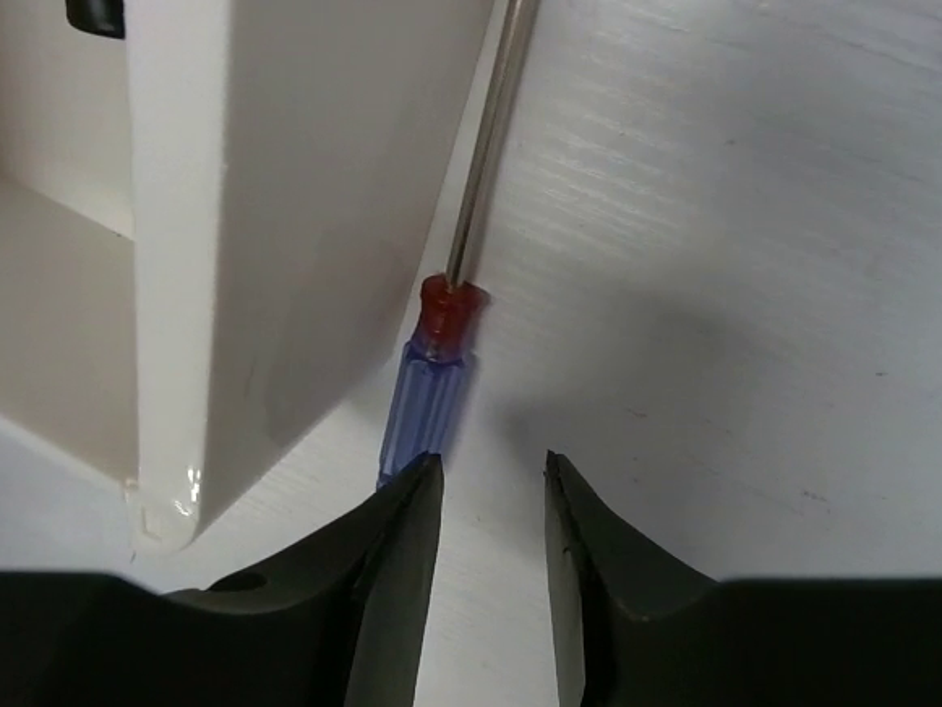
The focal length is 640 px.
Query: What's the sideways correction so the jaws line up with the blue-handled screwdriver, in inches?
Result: left: 0.6in
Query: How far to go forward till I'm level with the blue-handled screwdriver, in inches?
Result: 1.2in
